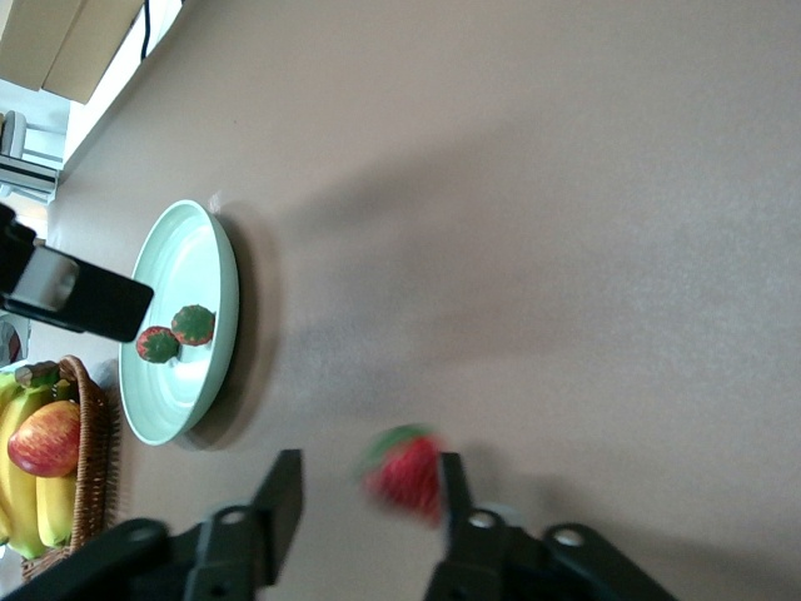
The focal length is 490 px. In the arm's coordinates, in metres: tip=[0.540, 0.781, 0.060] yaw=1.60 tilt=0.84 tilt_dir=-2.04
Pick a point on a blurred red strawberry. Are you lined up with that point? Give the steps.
Blurred red strawberry: at (407, 473)
Spot straight below the gripper: (399, 475)
Gap right in the picture ≈ 0.003 m
Gap up in the picture ≈ 0.001 m
Picture right, in the arm's axes = (cos(yaw), sin(yaw)) = (cos(1.60), sin(1.60)) = (-0.029, 1.000)
Picture up, in the arm's axes = (-sin(yaw), cos(yaw)) = (-1.000, -0.029)
Move = gap right × picture right + gap up × picture up = 0.003 × (-0.029, 1.000) + 0.001 × (-1.000, -0.029) = (-0.001, 0.003) m
New position = tip + move = (0.540, 0.781) + (-0.001, 0.003) = (0.539, 0.784) m
Distance to move = √((-0.001)² + 0.003²) = 0.003 m
Lined up (within 0.02 m)? 0.003 < 0.02, so yes
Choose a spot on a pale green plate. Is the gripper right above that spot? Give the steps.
Pale green plate: at (175, 256)
Spot straight below the gripper: (399, 475)
Gap right in the picture ≈ -0.308 m
Gap up in the picture ≈ 0.169 m
Picture right, in the arm's axes = (cos(yaw), sin(yaw)) = (cos(1.60), sin(1.60)) = (-0.029, 1.000)
Picture up, in the arm's axes = (-sin(yaw), cos(yaw)) = (-1.000, -0.029)
Move = gap right × picture right + gap up × picture up = -0.308 × (-0.029, 1.000) + 0.169 × (-1.000, -0.029) = (-0.160, -0.313) m
New position = tip + move = (0.540, 0.781) + (-0.160, -0.313) = (0.380, 0.468) m
Distance to move = √((-0.160)² + (-0.313)²) = 0.352 m
Lined up (within 0.02 m)? 0.352 ≥ 0.02, so no
